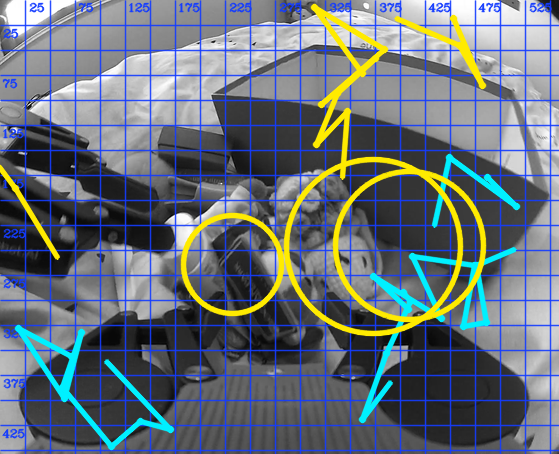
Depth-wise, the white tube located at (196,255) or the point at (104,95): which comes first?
The white tube located at (196,255)
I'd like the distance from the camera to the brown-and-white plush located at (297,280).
Approx. 16.5 centimetres
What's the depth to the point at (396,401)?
Approx. 4.2 centimetres
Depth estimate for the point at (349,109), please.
Approx. 37.7 centimetres
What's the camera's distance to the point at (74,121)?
Approx. 23.7 centimetres
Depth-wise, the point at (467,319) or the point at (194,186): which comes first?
The point at (467,319)
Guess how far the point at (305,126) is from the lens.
Approx. 19.4 centimetres
